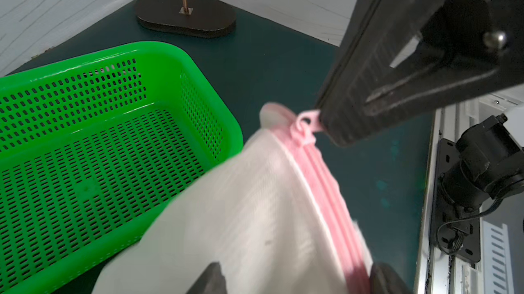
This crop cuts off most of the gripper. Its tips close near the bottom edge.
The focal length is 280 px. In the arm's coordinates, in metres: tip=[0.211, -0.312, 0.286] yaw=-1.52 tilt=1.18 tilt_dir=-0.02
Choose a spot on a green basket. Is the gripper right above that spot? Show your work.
Green basket: pixel (53, 156)
Spot straight below the gripper: (299, 279)
Gap right in the image ≈ -0.305 m
Gap up in the image ≈ 0.196 m
Image right, in the arm's axes = (cos(yaw), sin(yaw)) = (cos(-1.52), sin(-1.52)) = (0.051, -0.999)
Image up, in the arm's axes = (-sin(yaw), cos(yaw)) = (0.999, 0.051)
Move = gap right × image right + gap up × image up = -0.305 × (0.051, -0.999) + 0.196 × (0.999, 0.051) = (0.180, 0.315) m
Target = tip + move = (0.211, -0.312) + (0.180, 0.315) = (0.391, 0.003) m
Distance to move = √(0.180² + 0.315²) = 0.363 m
Lined up (within 0.02 m)? 0.363 ≥ 0.02, so no
